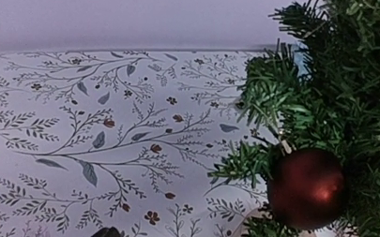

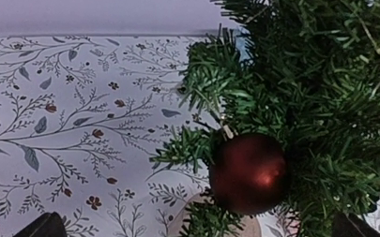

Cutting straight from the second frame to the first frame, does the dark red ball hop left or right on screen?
right
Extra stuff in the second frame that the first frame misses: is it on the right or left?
right
